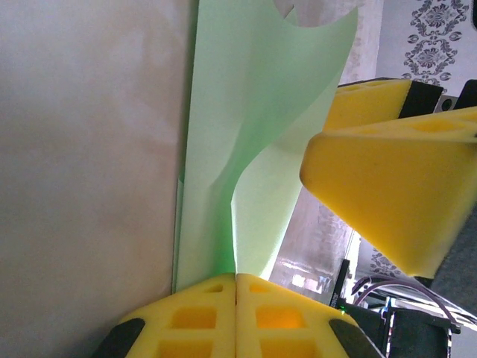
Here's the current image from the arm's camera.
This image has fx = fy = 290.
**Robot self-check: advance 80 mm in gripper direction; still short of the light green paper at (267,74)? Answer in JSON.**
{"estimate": false}

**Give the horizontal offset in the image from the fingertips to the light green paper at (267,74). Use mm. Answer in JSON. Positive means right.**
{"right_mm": 11}

